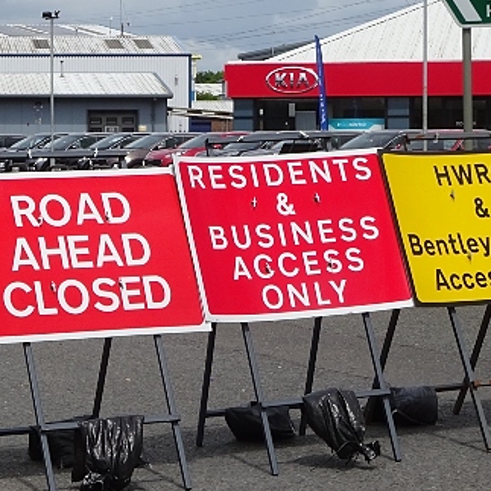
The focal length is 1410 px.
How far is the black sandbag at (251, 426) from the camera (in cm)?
783.6
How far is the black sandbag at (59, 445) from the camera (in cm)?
735.2
